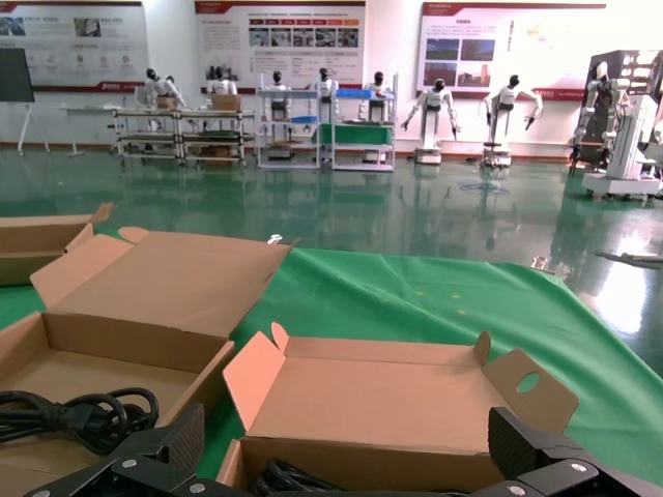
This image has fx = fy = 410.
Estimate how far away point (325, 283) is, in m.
0.706
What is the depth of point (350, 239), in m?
3.281
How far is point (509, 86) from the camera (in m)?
5.015
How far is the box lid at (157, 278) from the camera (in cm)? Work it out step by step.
Actual span ≈ 28.4 cm
Opposite edges: (48, 265), (263, 291)
Span in the image = √((263 - 48)² + (291 - 265)²) = 217 px
Distance from the camera = focal length × actual span / span in the image = 410 × 28.4 / 217 = 53.7 cm
